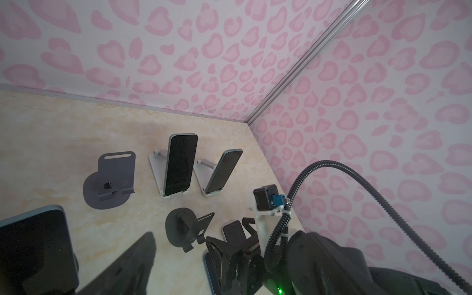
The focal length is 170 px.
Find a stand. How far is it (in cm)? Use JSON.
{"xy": [179, 235], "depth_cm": 38.5}
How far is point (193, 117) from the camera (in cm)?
65.1
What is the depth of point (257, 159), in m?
0.763
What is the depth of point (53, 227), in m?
0.174
